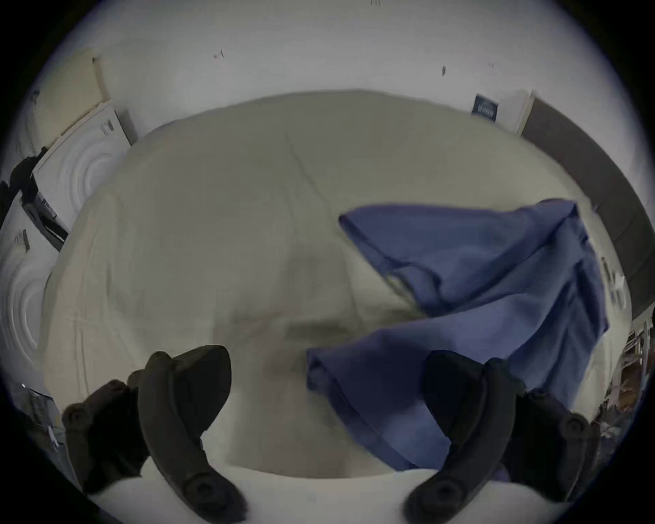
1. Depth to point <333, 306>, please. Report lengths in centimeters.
About 12.8 cm
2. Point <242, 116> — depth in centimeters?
About 39.4 cm
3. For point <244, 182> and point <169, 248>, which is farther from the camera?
Point <244, 182>
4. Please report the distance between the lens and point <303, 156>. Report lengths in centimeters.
About 23.0 cm
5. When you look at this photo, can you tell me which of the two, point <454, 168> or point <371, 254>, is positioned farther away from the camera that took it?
Point <454, 168>
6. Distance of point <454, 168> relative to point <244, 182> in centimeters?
About 29.4 cm
